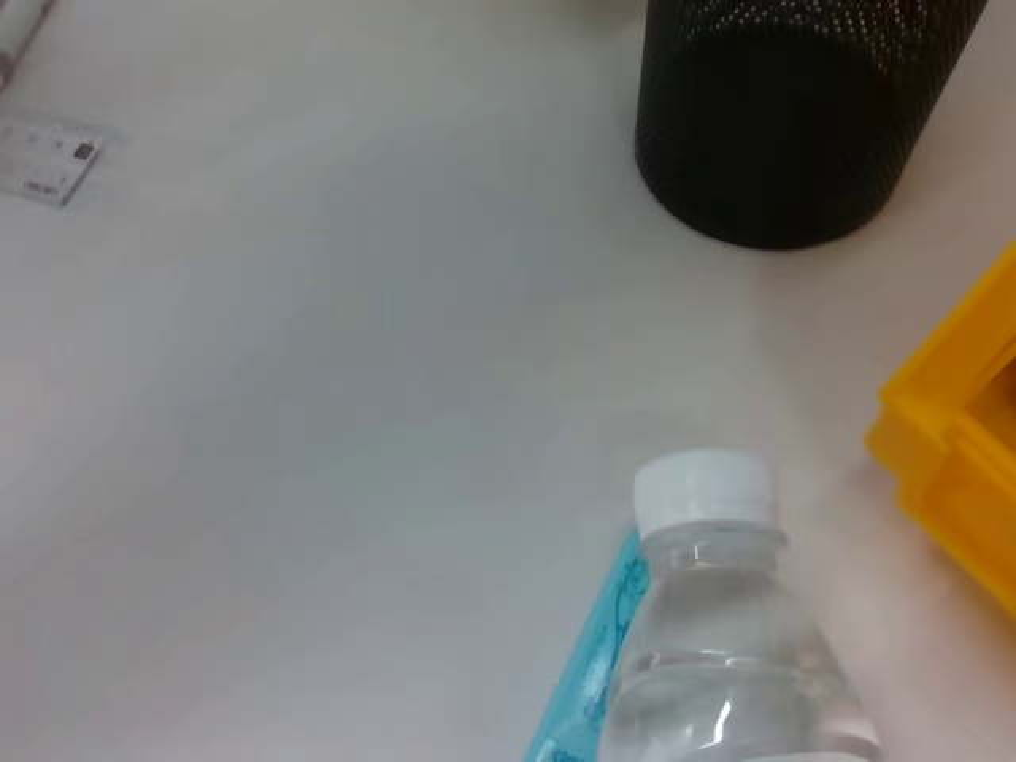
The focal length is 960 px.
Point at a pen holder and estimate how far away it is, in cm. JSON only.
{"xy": [794, 111], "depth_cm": 22.7}
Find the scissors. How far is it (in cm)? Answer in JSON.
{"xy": [594, 650], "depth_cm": 22.6}
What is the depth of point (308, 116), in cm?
30.5
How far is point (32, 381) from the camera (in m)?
0.268
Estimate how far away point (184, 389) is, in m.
0.265
